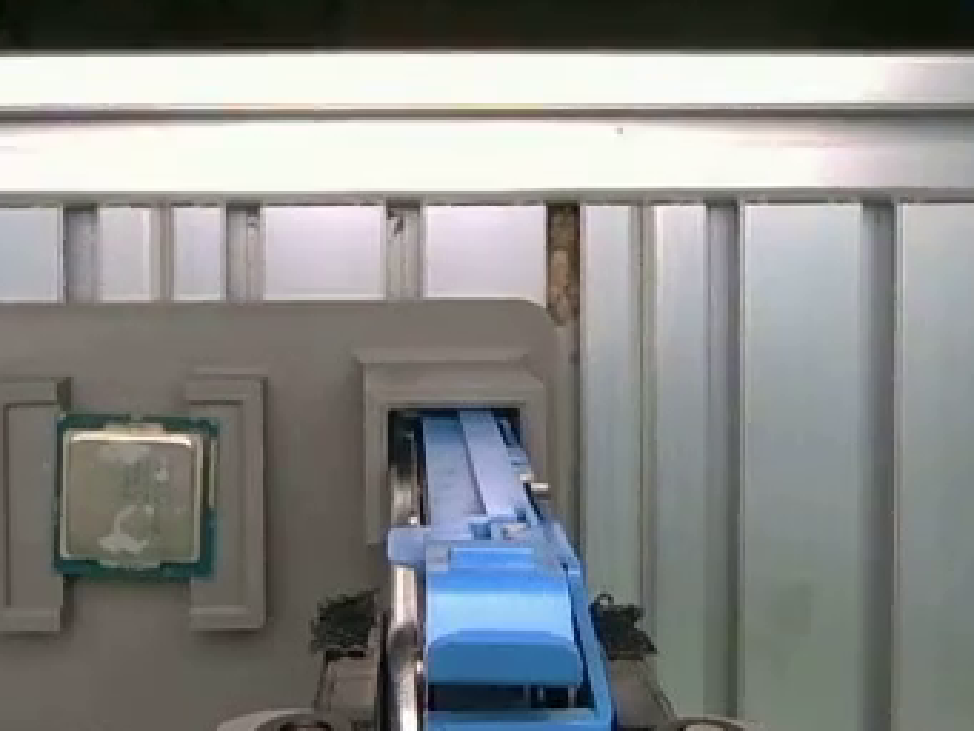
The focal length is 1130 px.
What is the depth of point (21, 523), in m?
0.260
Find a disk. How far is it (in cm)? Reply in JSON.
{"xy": [498, 723], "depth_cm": 11.8}
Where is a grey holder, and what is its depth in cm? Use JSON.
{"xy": [295, 369], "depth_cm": 26.8}
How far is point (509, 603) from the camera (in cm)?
12.5
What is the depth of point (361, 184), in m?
0.279
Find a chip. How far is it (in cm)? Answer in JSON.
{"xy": [135, 498], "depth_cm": 25.7}
